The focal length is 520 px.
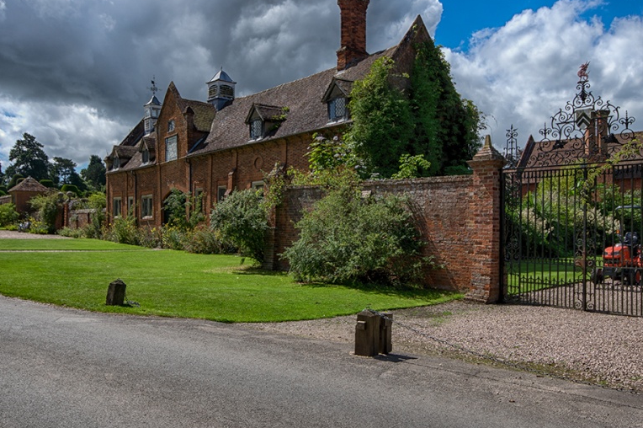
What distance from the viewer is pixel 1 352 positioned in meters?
6.30

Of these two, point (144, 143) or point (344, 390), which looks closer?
point (344, 390)

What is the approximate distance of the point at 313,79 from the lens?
27.2 meters

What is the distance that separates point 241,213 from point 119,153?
26817 millimetres

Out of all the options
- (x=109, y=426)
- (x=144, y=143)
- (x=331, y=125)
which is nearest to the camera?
(x=109, y=426)

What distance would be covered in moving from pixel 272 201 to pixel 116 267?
5.82 metres

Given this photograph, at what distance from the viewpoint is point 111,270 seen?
16654 millimetres

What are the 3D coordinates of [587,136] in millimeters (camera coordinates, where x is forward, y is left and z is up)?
(10184, -5208, 1513)

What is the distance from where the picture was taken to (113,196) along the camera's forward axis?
4076 cm

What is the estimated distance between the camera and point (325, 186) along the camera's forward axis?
48.3 feet

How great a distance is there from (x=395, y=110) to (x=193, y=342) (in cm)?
1333

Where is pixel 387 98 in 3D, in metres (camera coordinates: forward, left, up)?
(18.54, -2.35, 4.10)

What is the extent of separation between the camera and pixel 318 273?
13.3m

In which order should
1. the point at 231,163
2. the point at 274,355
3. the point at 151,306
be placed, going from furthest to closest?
1. the point at 231,163
2. the point at 151,306
3. the point at 274,355

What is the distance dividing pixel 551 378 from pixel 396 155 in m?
13.1

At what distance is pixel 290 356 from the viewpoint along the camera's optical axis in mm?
6493

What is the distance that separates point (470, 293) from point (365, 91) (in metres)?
10.1

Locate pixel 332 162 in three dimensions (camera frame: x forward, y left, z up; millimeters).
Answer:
(19293, -420, 1921)

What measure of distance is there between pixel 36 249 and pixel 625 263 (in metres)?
24.6

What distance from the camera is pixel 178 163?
106 feet

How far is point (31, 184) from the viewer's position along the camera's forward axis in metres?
56.6

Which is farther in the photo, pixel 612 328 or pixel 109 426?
pixel 612 328

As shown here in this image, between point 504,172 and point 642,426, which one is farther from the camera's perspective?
point 504,172
